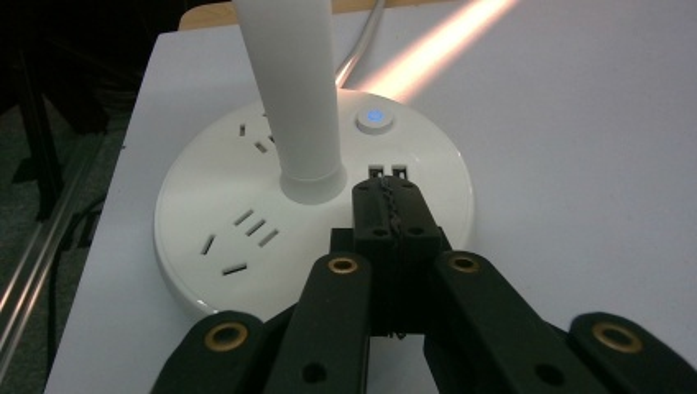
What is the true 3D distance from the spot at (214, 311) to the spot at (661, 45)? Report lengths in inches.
12.2

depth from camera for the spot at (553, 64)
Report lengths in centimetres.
22.5

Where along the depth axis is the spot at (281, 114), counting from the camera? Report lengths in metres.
0.102

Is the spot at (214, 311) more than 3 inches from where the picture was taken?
Yes.

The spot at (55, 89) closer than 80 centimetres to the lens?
No.

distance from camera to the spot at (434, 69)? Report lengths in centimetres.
22.8

